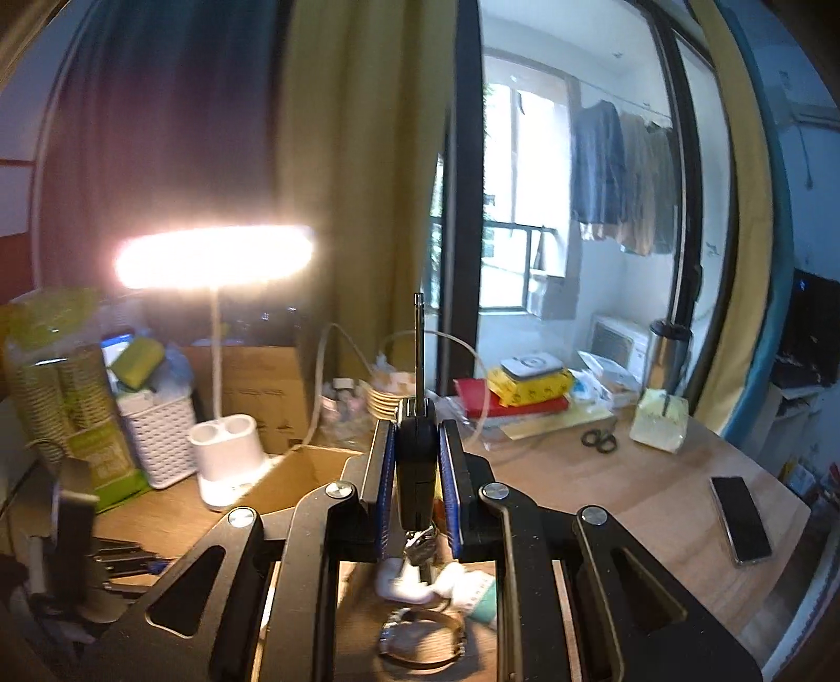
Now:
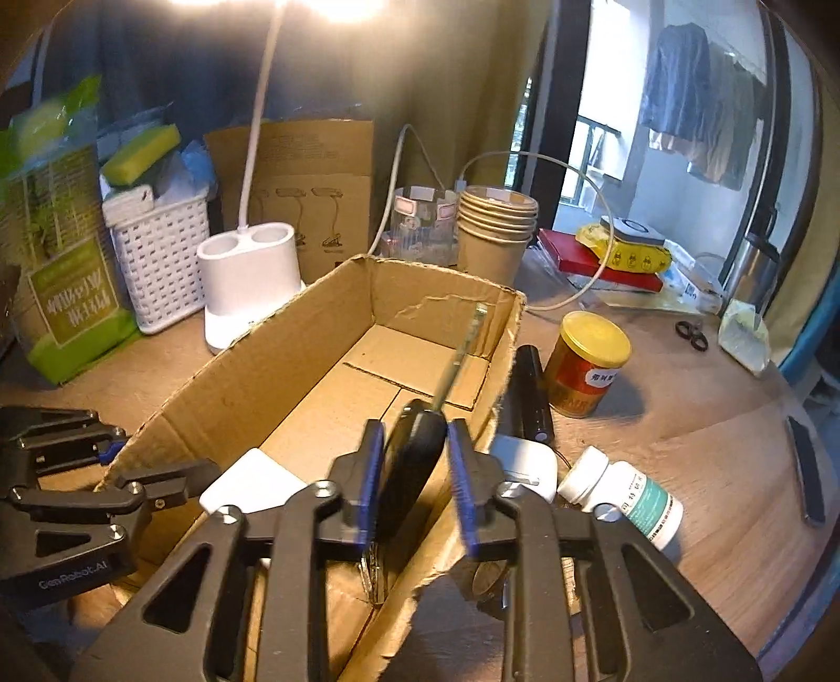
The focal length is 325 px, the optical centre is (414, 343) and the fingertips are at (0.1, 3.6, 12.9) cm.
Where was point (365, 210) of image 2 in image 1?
[302, 404]
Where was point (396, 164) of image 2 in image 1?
[321, 362]
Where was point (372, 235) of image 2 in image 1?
[310, 421]
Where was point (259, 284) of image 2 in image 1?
[235, 460]
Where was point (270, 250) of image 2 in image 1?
[239, 439]
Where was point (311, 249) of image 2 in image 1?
[269, 431]
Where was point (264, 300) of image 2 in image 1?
[240, 471]
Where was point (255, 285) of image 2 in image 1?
[232, 461]
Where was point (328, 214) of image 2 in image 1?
[278, 407]
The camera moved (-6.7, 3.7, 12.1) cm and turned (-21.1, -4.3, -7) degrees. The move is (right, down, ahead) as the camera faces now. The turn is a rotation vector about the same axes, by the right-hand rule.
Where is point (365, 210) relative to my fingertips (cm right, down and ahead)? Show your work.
In image 1: (302, 404)
Lens distortion: too large to triangulate
Estimated depth: about 28.2 cm
Right of the camera: about -4.6 cm
Down from the camera: about -12.4 cm
Offset = (right, down, depth) - fingertips = (-4.6, -12.4, 28.2) - (0.1, 3.6, 12.9) = (-4.7, -16.0, 15.3) cm
Between the fingers? no
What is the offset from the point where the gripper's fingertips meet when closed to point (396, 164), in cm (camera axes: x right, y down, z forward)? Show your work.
In image 1: (321, 362)
Lens distortion: too large to triangulate
Estimated depth: about 26.6 cm
Right of the camera: about -1.7 cm
Down from the camera: about -16.4 cm
Offset = (right, down, depth) - fingertips = (-1.7, -16.4, 26.6) - (0.1, 3.6, 12.9) = (-1.8, -20.0, 13.7) cm
Between the fingers? no
